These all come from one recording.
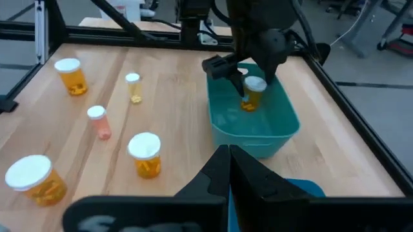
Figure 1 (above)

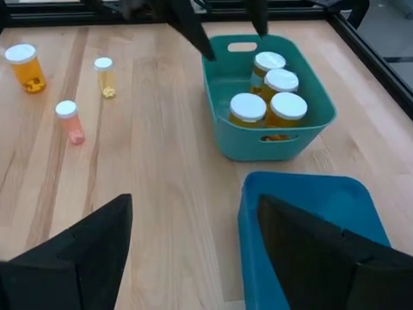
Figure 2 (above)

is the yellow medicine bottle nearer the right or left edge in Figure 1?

left

